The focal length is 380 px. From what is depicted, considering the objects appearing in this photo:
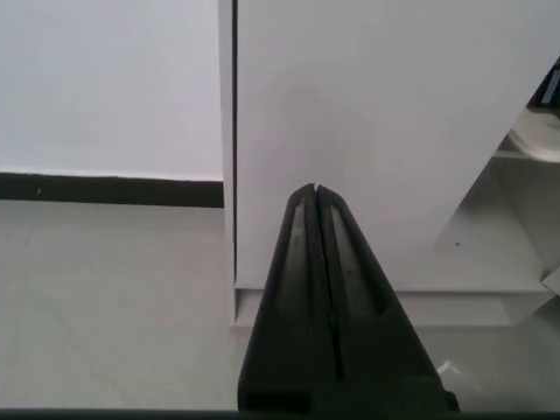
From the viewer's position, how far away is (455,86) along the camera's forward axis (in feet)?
0.800

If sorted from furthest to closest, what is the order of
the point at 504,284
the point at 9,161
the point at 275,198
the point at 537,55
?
the point at 9,161, the point at 504,284, the point at 275,198, the point at 537,55

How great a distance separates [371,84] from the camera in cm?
24.1

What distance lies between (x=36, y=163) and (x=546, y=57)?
0.631 meters

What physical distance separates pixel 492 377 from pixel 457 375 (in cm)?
4.9

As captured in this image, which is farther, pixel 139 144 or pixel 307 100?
pixel 139 144

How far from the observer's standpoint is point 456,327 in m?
0.552

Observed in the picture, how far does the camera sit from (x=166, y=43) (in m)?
0.449

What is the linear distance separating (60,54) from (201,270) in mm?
331

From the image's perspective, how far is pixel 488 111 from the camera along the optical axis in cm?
25.8

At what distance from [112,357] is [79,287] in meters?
0.117

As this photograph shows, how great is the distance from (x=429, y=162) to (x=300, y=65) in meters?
0.131

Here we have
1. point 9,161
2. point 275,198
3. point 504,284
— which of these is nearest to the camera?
point 275,198

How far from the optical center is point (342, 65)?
9.07 inches

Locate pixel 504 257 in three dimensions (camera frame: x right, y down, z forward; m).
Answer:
(0.286, 0.060, 0.479)

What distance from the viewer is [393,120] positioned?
0.262 meters

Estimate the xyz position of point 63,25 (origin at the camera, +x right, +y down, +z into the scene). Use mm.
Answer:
(-246, -210, 433)

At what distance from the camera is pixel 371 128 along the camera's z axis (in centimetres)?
26.6

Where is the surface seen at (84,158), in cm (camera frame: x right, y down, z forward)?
(-29.1, -7.7, 56.6)

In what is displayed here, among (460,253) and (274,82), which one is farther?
(460,253)

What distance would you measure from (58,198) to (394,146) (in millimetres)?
549

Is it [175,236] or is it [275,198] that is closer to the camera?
[275,198]

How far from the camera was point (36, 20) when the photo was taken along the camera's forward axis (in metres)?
0.428
